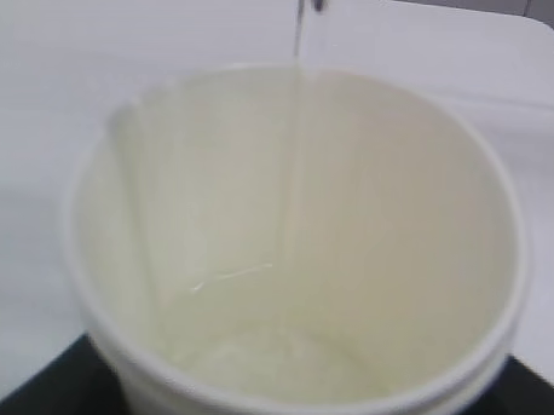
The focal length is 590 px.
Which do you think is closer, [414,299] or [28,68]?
[414,299]

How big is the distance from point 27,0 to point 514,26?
1.327 ft

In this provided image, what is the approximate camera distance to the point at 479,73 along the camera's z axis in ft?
1.421

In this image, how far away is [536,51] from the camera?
0.471 m

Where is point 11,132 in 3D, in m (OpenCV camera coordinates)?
(-0.147, -0.042, 0.329)

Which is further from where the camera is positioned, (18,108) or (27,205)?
(18,108)

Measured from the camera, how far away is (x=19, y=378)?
0.213 meters

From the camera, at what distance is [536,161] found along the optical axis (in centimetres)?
34.7

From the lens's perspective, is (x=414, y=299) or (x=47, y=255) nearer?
(x=414, y=299)

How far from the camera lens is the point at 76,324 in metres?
0.232

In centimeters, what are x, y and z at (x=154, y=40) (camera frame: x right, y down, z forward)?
(-9.0, -12.3, 43.4)

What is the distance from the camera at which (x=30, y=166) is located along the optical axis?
0.306 m

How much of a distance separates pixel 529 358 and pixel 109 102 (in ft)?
0.875

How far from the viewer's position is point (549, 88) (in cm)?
42.2

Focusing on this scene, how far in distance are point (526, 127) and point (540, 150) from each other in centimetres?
2.5

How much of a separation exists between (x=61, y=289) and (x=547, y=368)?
0.194 meters

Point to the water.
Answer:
(300, 29)

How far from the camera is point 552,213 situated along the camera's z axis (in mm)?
309
